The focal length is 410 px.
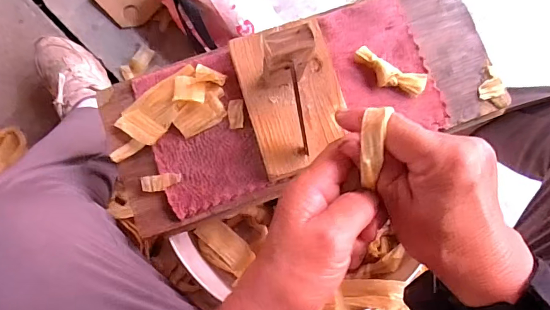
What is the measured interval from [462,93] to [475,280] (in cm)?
23.0

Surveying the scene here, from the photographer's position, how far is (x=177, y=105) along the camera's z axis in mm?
391

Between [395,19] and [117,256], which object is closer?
[117,256]

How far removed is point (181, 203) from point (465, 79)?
1.005 ft

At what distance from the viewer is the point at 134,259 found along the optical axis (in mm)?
378

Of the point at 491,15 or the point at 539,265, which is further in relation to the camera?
the point at 491,15

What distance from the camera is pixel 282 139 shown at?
14.98 inches

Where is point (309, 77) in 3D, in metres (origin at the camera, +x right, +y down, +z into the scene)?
(0.033, -0.072, 0.394)

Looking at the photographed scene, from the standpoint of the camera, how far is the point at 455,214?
0.229 m

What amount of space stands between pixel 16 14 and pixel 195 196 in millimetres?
615

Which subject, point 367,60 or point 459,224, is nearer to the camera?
point 459,224

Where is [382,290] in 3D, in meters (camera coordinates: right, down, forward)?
(0.108, 0.135, 0.395)

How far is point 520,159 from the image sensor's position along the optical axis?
0.464m

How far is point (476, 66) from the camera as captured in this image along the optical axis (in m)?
0.409

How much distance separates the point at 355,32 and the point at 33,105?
0.566 metres

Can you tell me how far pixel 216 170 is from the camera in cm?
39.4

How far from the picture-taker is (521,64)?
2.713 feet

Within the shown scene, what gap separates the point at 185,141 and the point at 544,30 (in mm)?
730

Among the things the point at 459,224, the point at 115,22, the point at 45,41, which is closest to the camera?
the point at 459,224

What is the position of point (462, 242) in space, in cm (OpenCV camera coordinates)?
(11.0, 5.1, 23.3)

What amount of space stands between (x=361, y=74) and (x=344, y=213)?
0.215m

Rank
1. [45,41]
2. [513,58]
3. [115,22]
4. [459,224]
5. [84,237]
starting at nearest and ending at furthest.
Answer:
[459,224] < [84,237] < [45,41] < [115,22] < [513,58]

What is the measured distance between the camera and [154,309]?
1.137ft
